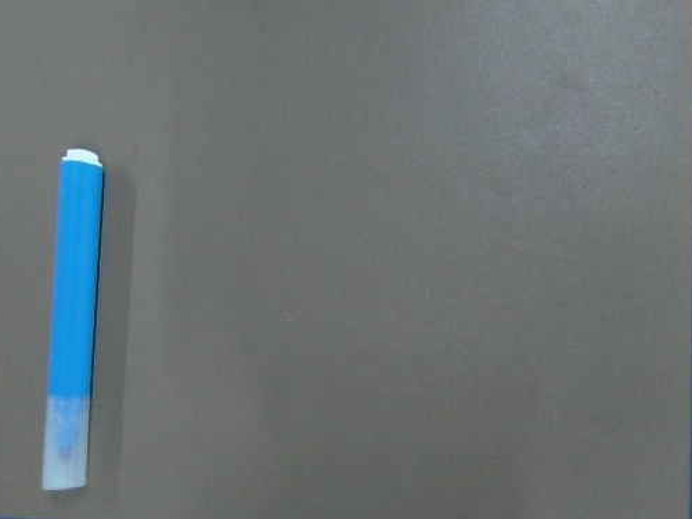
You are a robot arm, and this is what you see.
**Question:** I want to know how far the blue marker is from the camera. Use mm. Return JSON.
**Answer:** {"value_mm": 254}

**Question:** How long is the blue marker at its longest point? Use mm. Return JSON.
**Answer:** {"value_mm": 134}

